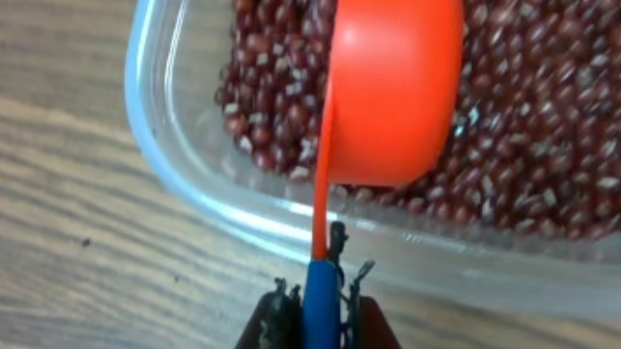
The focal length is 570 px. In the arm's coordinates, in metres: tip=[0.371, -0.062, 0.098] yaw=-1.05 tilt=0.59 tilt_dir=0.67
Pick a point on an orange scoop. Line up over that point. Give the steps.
Orange scoop: at (399, 20)
Going straight down, the gripper lands at: (365, 266)
Gap right in the picture ≈ 0.012 m
Gap up in the picture ≈ 0.060 m
Picture right, in the arm's axes = (cos(yaw), sin(yaw)) = (cos(-1.05), sin(-1.05)) = (0.498, -0.867)
Picture up, in the arm's axes = (-sin(yaw), cos(yaw)) = (0.867, 0.498)
Move = gap right · picture right + gap up · picture up = 0.012 · (0.498, -0.867) + 0.060 · (0.867, 0.498) = (0.058, 0.019) m
Target = tip + move = (0.371, -0.062) + (0.058, 0.019) = (0.429, -0.043) m
Distance to move = √(0.058² + 0.019²) = 0.061 m
Lined up already (within 0.02 m)? 0.061 ≥ 0.02, so no
